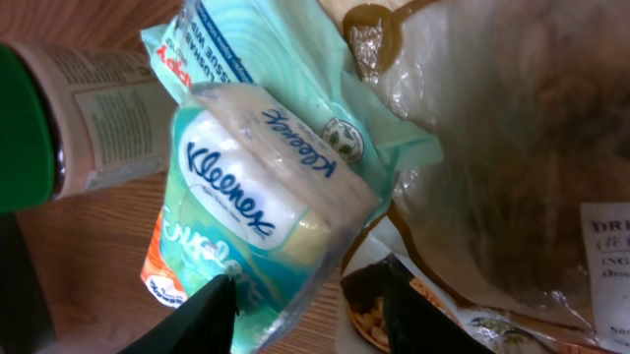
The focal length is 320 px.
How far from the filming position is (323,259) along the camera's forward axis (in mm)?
76

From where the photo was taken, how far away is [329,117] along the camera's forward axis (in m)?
0.094

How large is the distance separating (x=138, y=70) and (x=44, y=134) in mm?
50

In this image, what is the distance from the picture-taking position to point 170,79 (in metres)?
0.129

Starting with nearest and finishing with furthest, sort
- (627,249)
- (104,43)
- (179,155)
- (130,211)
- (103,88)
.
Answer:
1. (627,249)
2. (179,155)
3. (103,88)
4. (104,43)
5. (130,211)

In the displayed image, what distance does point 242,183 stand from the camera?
0.078 metres

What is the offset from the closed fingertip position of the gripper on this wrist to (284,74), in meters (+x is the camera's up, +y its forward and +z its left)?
(0.066, 0.002, 0.008)

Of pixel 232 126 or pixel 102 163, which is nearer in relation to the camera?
pixel 232 126

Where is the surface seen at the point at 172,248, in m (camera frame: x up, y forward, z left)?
(-0.022, 0.098, 0.043)

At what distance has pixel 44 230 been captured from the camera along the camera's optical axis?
31.0 centimetres

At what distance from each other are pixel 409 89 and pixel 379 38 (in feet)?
0.062

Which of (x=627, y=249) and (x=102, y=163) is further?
(x=102, y=163)

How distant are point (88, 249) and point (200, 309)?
260mm

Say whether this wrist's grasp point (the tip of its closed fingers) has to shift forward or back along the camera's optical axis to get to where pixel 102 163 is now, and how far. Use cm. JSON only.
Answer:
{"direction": "forward", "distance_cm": 3.8}

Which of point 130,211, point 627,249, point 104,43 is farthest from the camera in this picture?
point 130,211

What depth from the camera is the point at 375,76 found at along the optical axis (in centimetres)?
10.5

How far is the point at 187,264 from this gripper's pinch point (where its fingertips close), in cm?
3.8

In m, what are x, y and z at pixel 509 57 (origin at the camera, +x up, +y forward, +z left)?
(0.028, 0.076, -0.047)

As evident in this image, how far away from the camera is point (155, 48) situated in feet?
0.435

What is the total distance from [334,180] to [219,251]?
3.7cm

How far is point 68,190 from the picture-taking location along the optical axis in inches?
5.10

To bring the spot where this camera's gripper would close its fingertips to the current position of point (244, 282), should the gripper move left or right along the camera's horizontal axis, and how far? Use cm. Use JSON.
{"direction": "left", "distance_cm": 1.8}

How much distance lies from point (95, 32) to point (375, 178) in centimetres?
20.0

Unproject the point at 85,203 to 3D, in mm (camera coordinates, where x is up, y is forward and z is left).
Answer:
(-22, 252, 181)

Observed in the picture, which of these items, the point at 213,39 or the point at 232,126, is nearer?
the point at 232,126

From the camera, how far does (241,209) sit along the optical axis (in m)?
0.079

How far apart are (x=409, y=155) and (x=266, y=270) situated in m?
0.051
